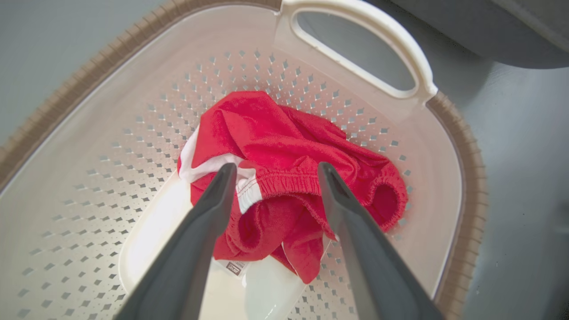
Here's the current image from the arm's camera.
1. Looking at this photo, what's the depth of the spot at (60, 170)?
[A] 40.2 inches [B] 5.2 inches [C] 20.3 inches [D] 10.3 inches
B
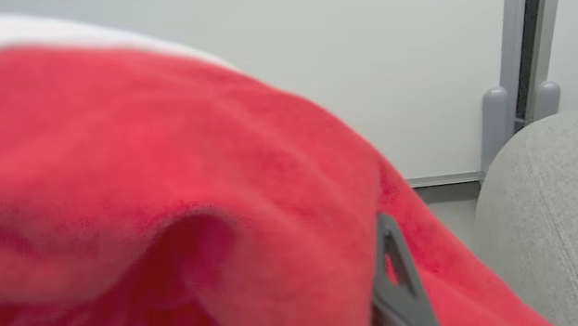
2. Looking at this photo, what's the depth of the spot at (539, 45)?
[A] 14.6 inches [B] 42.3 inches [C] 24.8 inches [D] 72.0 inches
C
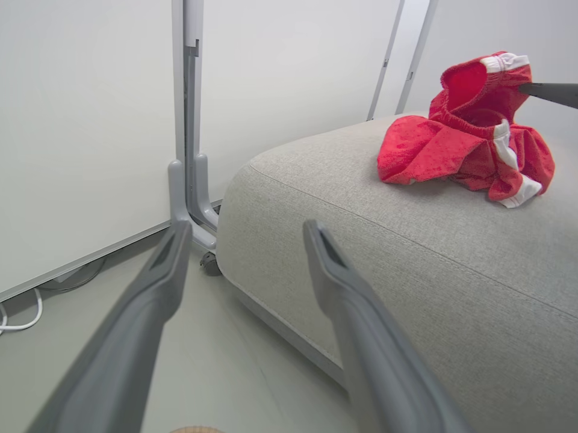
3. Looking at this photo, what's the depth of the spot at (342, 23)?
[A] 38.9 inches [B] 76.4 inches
A
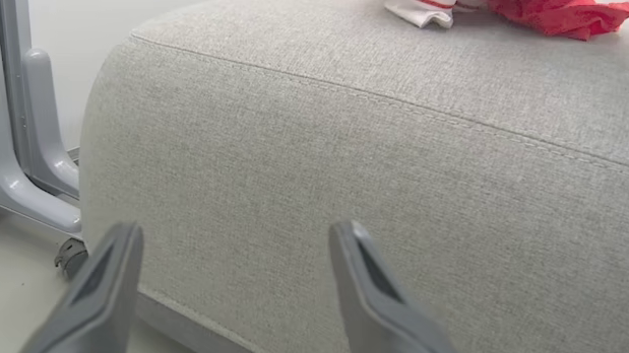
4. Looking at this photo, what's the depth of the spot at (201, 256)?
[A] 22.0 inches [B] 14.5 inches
B
